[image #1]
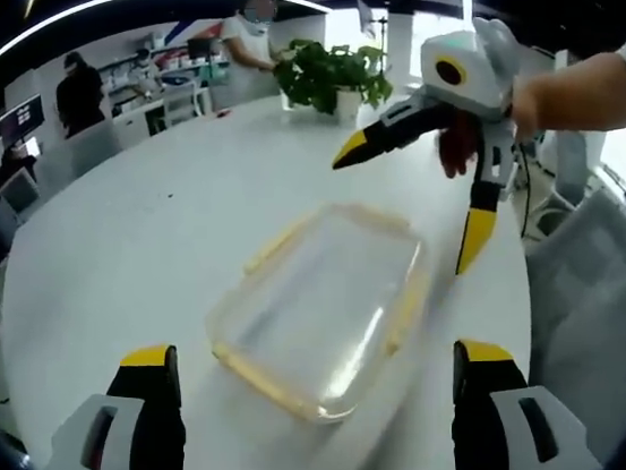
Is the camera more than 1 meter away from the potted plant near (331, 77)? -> nope
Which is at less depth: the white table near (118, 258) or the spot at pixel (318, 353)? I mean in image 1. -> the spot at pixel (318, 353)
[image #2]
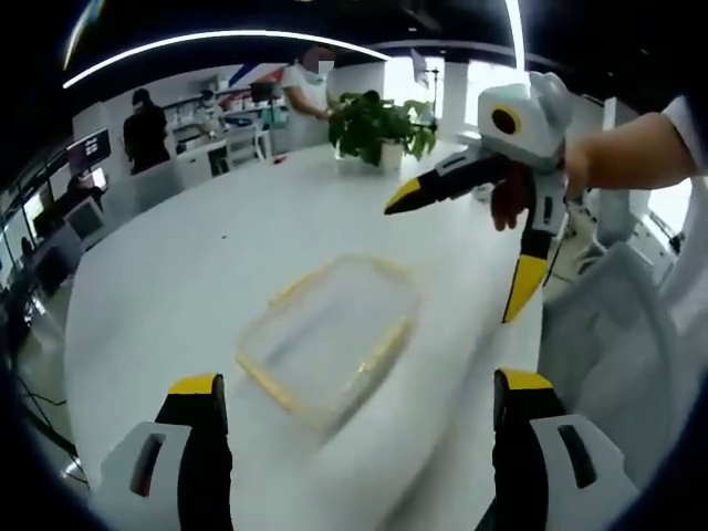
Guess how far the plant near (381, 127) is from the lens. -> around 0.641 meters
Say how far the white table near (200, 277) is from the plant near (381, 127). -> around 0.640 meters
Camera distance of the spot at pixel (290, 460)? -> around 0.150 meters
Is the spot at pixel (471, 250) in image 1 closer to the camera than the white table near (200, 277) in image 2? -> yep
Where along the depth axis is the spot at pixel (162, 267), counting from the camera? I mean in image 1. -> around 0.257 meters
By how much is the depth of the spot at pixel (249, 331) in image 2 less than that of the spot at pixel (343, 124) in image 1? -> 0.412 meters
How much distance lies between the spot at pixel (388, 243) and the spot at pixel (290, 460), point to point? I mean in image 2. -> around 0.363 meters
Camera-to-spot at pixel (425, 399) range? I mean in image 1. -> around 0.150 meters
